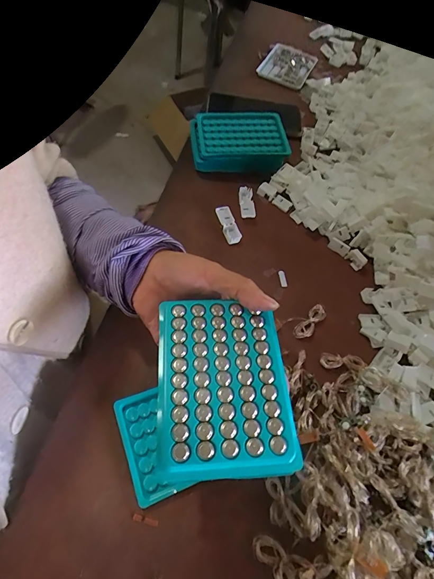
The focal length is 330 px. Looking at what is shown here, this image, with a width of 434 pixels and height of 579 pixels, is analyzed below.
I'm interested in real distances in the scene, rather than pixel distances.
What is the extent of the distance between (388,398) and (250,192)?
0.33 meters

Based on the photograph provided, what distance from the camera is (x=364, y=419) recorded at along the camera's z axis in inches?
12.62

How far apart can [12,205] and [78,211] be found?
115mm

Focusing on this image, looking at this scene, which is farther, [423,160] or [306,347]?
[423,160]

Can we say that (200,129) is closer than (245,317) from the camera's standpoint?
No

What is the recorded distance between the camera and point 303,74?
698 mm

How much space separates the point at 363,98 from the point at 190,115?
4.640 ft

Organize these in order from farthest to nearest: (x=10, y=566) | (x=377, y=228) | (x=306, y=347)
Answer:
(x=377, y=228)
(x=306, y=347)
(x=10, y=566)

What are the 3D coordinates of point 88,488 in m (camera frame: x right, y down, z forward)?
(-0.116, 0.180, 0.302)

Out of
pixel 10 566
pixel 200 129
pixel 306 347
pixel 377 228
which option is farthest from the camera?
pixel 200 129

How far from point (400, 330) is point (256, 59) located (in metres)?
0.66

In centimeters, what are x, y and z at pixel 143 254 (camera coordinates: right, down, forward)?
(-6.8, -3.3, 30.8)

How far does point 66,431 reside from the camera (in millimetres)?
324

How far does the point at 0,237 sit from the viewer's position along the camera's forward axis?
0.808 ft

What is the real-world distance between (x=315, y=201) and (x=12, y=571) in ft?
1.67

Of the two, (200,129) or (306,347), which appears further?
(200,129)

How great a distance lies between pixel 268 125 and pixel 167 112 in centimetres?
140.1

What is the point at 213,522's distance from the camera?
0.29 metres

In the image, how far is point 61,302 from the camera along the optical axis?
0.32 m

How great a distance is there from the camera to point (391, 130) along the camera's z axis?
56.7 centimetres

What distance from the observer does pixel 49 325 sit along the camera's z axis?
1.007 feet

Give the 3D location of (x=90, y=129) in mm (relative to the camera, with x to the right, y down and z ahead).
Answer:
(-723, -913, 1900)

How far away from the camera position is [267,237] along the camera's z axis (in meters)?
0.47
